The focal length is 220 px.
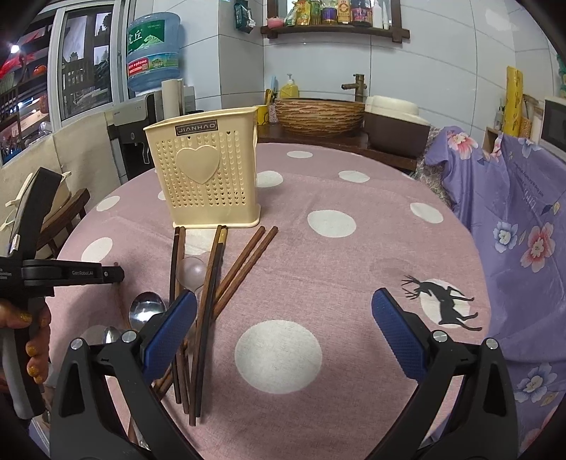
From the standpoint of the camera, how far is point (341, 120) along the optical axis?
0.70 meters

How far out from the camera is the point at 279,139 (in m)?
0.75

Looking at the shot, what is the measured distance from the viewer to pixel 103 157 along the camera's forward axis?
0.75m

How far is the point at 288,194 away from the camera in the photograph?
0.38 meters

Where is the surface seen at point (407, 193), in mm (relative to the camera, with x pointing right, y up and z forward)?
(251, 73, 388)

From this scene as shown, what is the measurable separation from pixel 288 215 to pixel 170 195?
0.569 ft

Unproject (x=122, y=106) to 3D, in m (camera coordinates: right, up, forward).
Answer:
(-0.711, 0.539, 0.645)

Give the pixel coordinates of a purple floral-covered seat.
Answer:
[523, 230]

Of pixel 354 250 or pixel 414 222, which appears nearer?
pixel 354 250

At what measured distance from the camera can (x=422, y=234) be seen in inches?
11.05

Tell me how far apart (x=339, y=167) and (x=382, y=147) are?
0.856 ft

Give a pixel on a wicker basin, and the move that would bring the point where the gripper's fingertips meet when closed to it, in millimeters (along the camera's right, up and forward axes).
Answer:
(318, 115), offset (121, 433, 554)

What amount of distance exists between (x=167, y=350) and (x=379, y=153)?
2.397 ft

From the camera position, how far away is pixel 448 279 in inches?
8.18

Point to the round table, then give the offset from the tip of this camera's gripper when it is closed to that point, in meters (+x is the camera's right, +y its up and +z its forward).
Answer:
(318, 247), offset (0.041, 0.013, 0.135)

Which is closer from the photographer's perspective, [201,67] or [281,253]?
[281,253]

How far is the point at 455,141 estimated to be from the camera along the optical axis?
1.675 ft

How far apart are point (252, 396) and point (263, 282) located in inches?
4.66

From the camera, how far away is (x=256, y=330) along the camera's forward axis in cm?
17.5

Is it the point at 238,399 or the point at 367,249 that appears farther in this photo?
the point at 367,249
